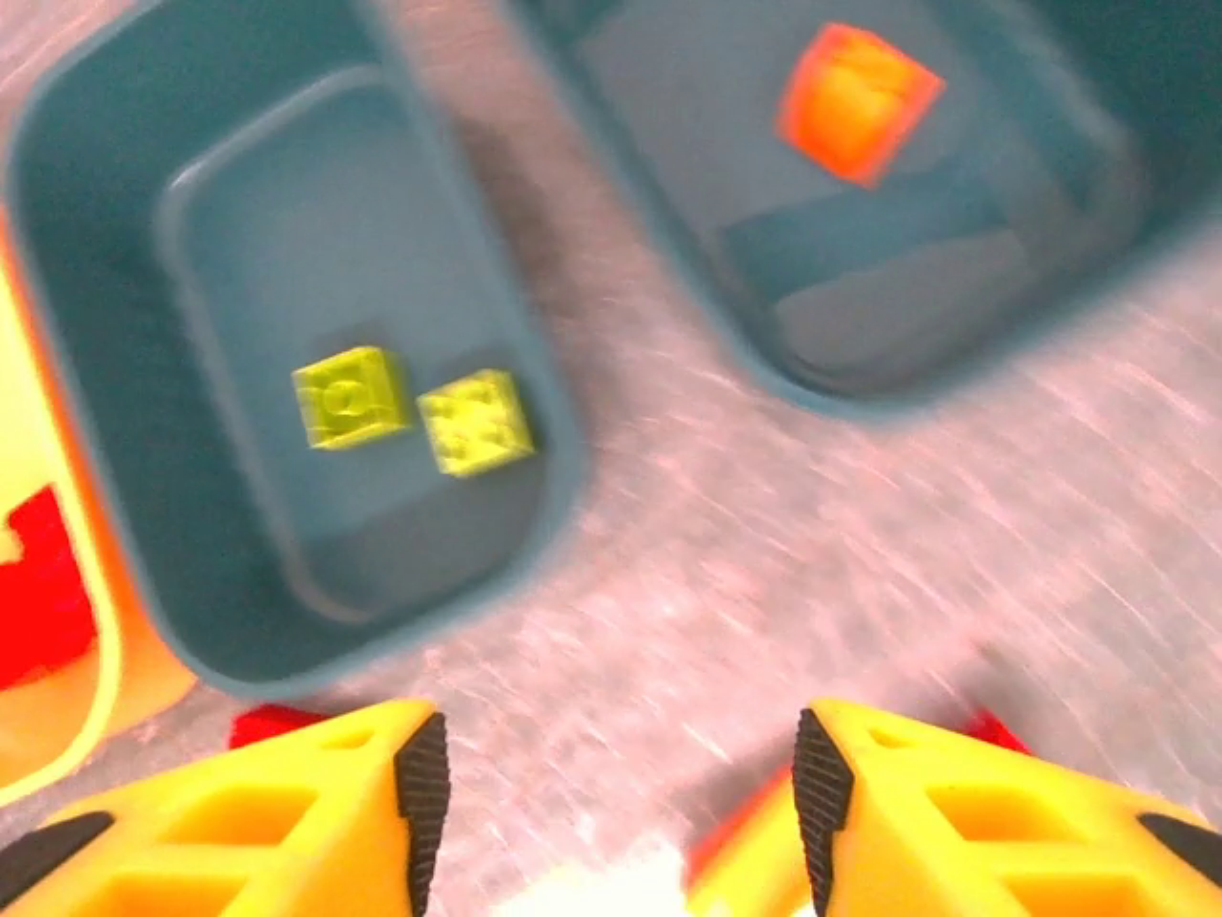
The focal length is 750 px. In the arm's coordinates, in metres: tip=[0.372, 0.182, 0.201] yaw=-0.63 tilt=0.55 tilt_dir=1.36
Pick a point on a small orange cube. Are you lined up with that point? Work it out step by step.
Small orange cube: pixel (854, 100)
Spot straight below the gripper: (743, 567)
Error right in the picture: about 0.040 m
Error up in the picture: about 0.157 m
Picture right, in the arm's axes = (cos(yaw), sin(yaw)) = (cos(-0.63), sin(-0.63)) = (0.808, -0.589)
Picture up, in the arm's axes = (-sin(yaw), cos(yaw)) = (0.589, 0.808)
Move = error right * picture right + error up * picture up = 0.040 * (0.808, -0.589) + 0.157 * (0.589, 0.808) = (0.125, 0.103) m
Goal = tip + move = (0.372, 0.182) + (0.125, 0.103) = (0.497, 0.285) m
Length of the move = sqrt(0.125^2 + 0.103^2) = 0.162 m
Lined up (within 0.02 m)? 0.162 >= 0.02, so no
